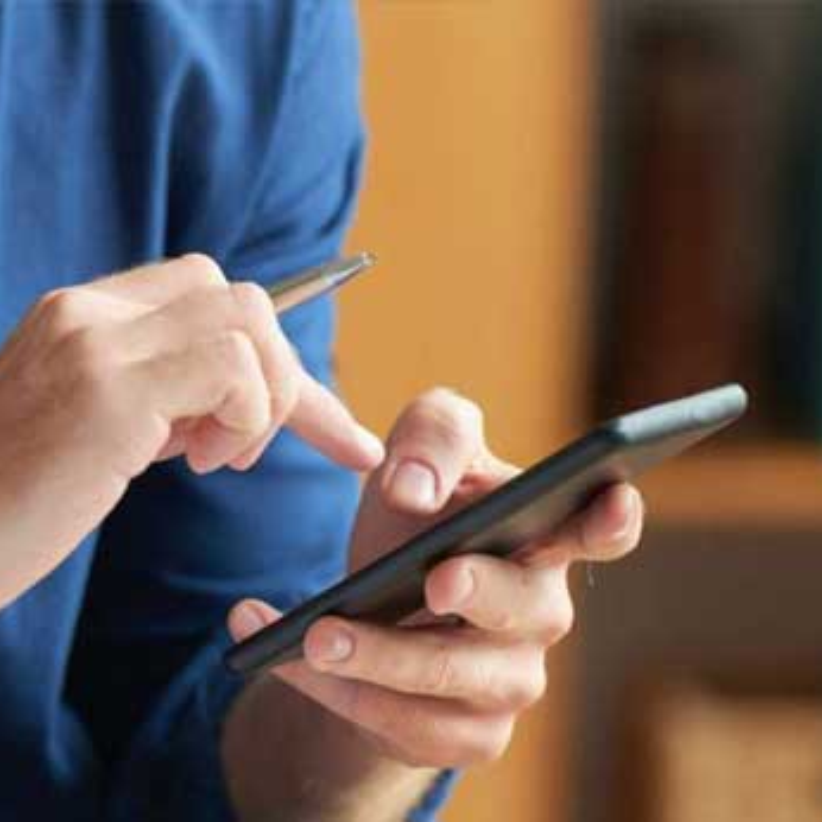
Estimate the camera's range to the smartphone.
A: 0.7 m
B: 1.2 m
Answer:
B
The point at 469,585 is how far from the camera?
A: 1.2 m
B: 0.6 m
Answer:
A
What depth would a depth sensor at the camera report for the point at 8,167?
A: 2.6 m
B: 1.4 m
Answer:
B
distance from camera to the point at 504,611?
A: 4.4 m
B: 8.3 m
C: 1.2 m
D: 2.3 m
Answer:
C
